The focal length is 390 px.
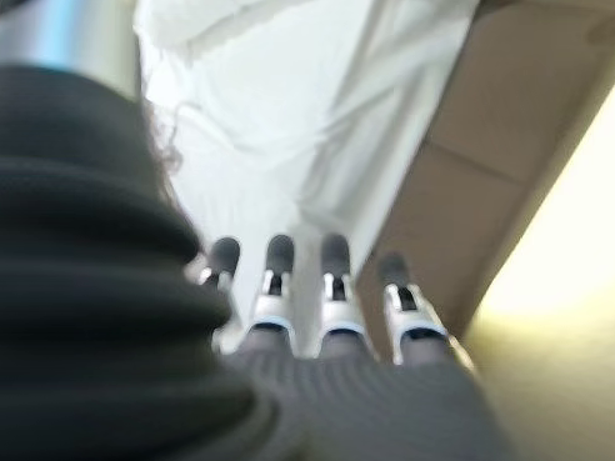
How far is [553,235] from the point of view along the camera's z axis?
2.232 ft

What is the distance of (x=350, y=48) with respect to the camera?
0.530 m

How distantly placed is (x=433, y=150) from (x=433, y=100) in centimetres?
7.5

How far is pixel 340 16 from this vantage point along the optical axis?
536mm

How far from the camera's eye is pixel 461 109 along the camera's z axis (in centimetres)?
57.9

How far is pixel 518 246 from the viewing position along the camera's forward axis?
59.7cm

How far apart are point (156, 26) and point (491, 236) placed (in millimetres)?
767

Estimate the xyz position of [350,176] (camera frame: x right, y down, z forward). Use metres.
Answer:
(0.066, -0.087, 0.616)

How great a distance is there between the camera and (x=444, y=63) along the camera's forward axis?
0.573 meters

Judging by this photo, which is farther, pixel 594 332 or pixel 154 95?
pixel 154 95

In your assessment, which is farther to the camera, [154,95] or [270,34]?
[154,95]

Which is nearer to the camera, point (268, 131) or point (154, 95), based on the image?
point (268, 131)

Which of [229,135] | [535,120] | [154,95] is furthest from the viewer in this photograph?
[154,95]

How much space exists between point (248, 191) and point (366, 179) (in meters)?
0.213

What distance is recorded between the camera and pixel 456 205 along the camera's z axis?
59.2 centimetres

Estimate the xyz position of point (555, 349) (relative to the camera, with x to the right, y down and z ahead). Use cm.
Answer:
(38.7, 18.2, 68.2)

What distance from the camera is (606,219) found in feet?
2.080

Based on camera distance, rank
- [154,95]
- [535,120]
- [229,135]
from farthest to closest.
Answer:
[154,95] > [229,135] > [535,120]

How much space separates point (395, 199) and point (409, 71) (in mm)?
202

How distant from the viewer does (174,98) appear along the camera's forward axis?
1064 millimetres

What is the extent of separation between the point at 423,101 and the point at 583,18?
7.86 inches

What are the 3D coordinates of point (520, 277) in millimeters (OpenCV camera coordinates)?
(358, 76, 715)

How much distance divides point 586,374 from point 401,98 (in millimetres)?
497
